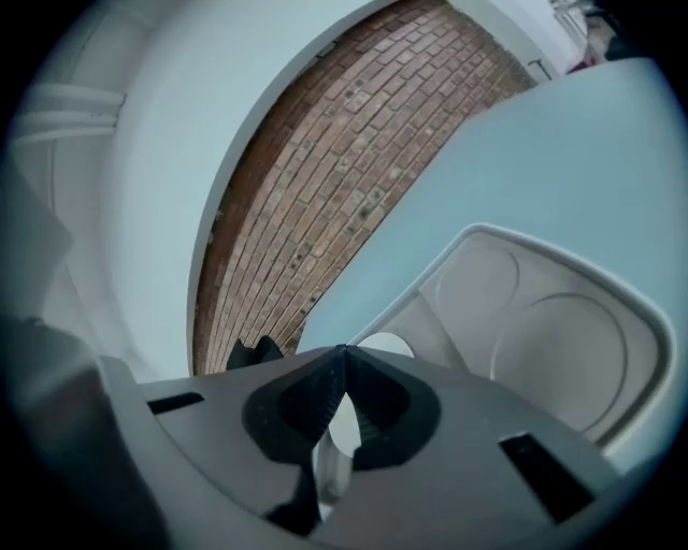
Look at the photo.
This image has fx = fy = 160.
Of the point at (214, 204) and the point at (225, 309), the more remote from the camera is the point at (225, 309).
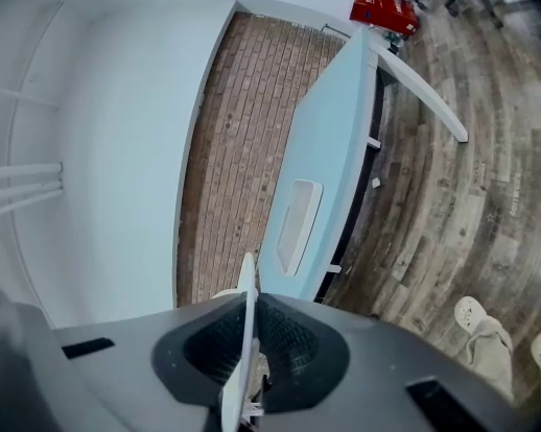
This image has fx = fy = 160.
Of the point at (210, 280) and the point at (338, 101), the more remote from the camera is the point at (210, 280).
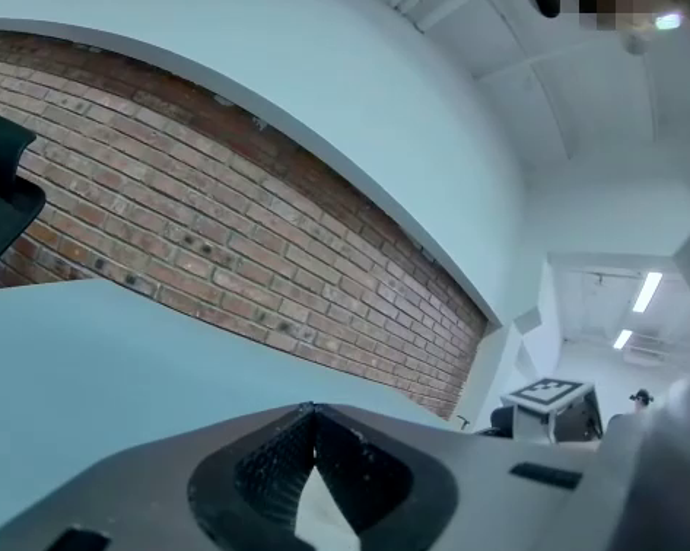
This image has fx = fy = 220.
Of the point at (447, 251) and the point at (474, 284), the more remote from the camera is the point at (474, 284).
